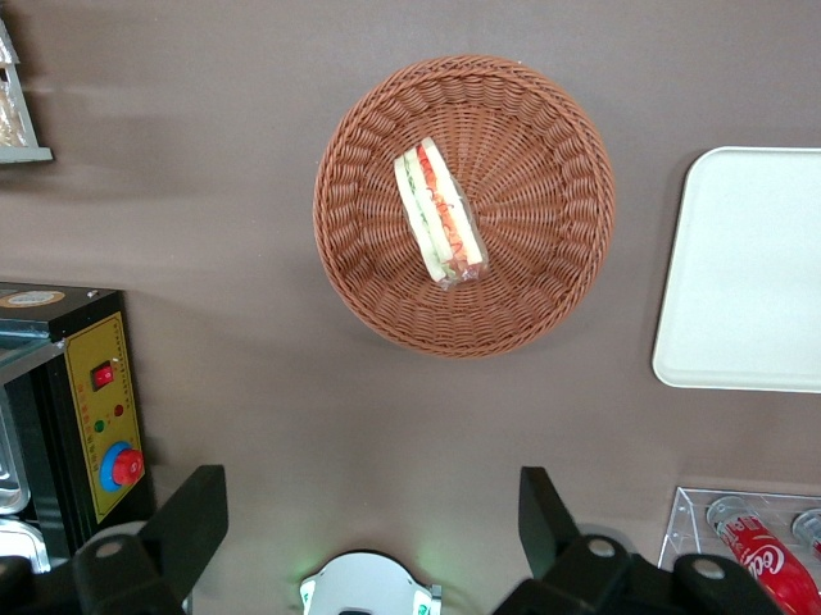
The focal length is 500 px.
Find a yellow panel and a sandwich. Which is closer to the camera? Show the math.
Yellow panel: at (96, 410), depth: about 56.2 cm
Sandwich: at (438, 215), depth: about 44.3 cm
Depths: 44.3 < 56.2
Closer: sandwich
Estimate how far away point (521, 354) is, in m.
0.586
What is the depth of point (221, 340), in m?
0.608
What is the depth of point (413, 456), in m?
0.642
